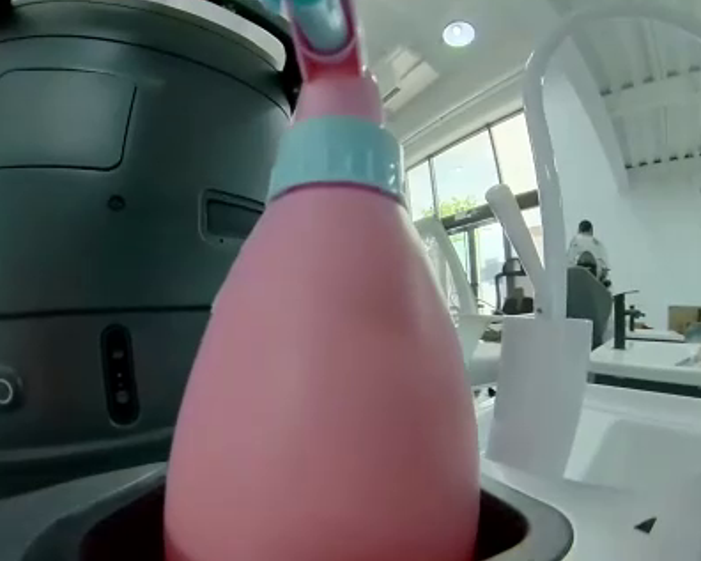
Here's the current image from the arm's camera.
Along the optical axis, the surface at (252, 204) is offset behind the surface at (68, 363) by 16.7 centimeters.
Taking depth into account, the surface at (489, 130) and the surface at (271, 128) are 594.9 centimeters apart.
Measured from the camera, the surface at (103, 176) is 18.0 centimeters away.
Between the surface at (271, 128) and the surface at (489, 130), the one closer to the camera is the surface at (271, 128).
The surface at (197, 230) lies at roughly 24.6 centimeters from the camera.
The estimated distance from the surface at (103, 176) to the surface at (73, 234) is 6.1 centimeters.
